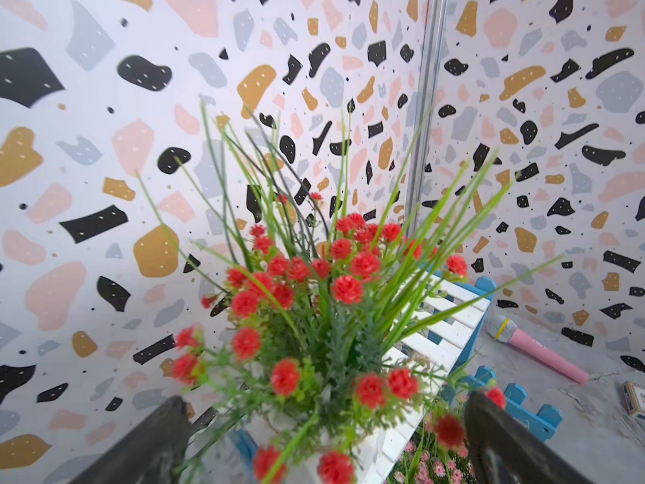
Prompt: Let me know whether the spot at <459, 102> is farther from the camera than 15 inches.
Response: yes

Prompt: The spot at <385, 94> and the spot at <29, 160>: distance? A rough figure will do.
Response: approximately 22 inches

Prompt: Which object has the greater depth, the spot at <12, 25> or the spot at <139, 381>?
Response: the spot at <139, 381>

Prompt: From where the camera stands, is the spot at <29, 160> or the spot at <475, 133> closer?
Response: the spot at <29, 160>

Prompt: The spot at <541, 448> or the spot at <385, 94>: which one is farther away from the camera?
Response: the spot at <385, 94>

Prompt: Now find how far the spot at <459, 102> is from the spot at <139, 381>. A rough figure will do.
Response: approximately 30 inches

